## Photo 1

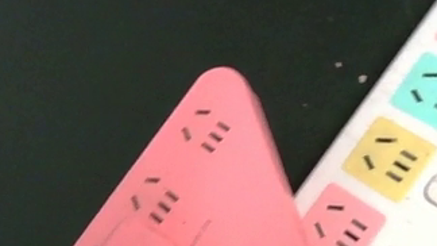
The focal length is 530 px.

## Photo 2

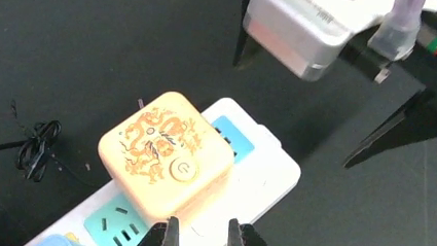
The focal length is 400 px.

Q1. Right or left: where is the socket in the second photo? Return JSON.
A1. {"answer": "left"}

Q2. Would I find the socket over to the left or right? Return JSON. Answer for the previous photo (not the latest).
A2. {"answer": "right"}

